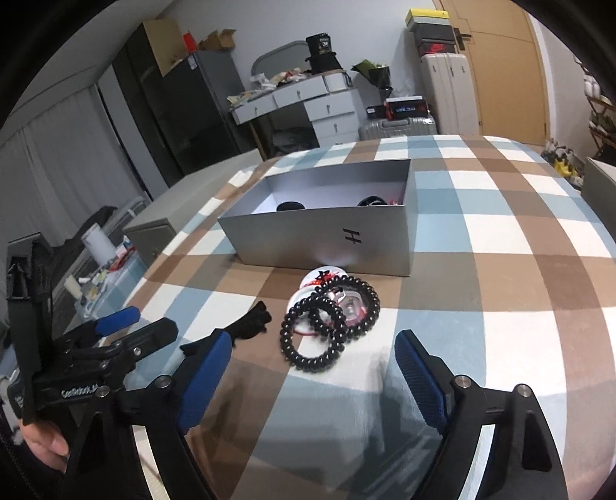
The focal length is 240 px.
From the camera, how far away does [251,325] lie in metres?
0.181

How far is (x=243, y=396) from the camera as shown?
5.64 inches

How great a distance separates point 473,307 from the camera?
13.8 centimetres

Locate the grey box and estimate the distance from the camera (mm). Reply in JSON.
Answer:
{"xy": [327, 235], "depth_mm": 182}

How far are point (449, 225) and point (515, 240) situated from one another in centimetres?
7.2

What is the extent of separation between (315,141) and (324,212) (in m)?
1.858

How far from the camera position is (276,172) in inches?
20.02

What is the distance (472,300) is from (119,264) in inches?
43.70

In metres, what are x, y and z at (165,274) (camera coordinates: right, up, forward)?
(-0.235, -0.010, 0.321)

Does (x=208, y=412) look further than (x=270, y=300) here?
No

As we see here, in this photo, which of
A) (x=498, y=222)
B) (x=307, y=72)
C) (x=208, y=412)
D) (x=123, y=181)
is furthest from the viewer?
(x=123, y=181)

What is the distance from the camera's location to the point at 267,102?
142.0 cm

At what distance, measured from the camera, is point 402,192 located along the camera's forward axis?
22.4 centimetres

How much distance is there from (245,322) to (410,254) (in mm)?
141

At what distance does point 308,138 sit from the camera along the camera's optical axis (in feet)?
5.757

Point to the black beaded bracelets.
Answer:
[327,323]

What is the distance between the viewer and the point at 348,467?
9.3 cm

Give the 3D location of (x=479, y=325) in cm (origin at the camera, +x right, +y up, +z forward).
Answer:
(11.0, -3.9, 12.7)
